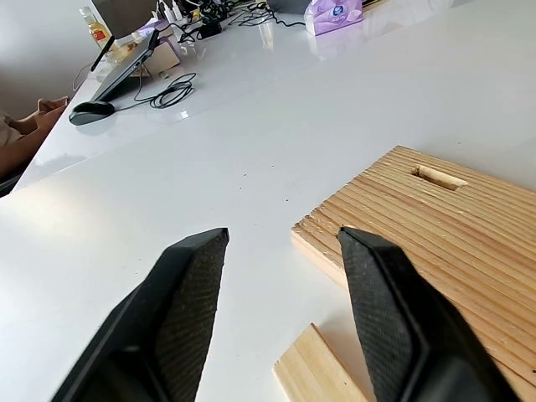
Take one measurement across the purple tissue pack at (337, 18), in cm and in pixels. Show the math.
Actual span ≈ 13.3 cm
Endpoints: (304, 18), (362, 18)
Apparent span = 362 - 304 = 58 px
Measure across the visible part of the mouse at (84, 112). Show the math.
Actual span ≈ 11.3 cm
Endpoints: (68, 118), (112, 104)
Apparent span = √((112 - 68)² + (118 - 104)²) = 46 px
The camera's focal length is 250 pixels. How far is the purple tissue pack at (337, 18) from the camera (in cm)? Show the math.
Distance = focal length · actual span / apparent span = 250 · 13.3 / 58 = 57.3 cm
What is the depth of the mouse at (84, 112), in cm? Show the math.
Distance = focal length · actual span / apparent span = 250 · 11.3 / 46 = 61.4 cm
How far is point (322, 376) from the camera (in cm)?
14.2
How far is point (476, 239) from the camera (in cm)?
16.3
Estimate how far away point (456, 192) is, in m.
0.190
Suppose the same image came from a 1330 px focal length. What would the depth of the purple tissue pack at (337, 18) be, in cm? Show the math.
Distance = focal length · actual span / apparent span = 1330 · 13.3 / 58 = 305.0 cm
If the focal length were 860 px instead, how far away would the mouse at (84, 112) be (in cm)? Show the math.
Distance = focal length · actual span / apparent span = 860 · 11.3 / 46 = 211.3 cm
